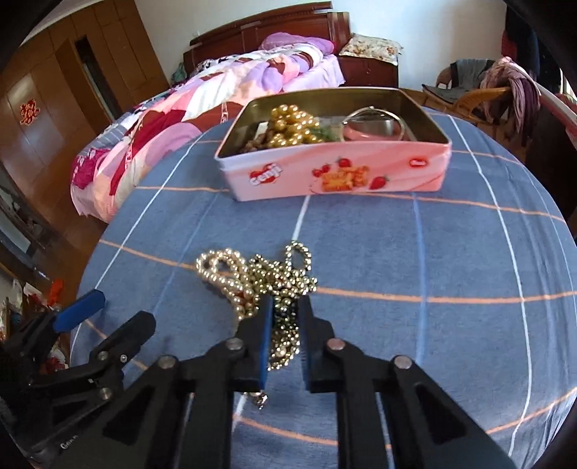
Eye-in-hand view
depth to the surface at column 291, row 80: 89.3 centimetres
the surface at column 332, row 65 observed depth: 126.6 centimetres
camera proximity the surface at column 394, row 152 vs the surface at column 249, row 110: the surface at column 394, row 152
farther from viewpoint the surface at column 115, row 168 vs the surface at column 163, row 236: the surface at column 115, row 168
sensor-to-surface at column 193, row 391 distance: 6.3 centimetres
